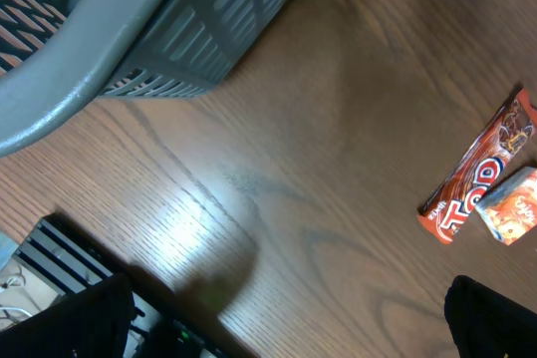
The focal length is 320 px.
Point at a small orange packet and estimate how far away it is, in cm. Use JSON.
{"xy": [524, 204], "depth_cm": 33.3}
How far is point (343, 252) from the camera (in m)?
0.375
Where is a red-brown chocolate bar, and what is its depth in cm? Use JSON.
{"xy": [480, 169], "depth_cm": 34.2}
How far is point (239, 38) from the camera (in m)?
0.268
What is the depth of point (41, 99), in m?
0.114
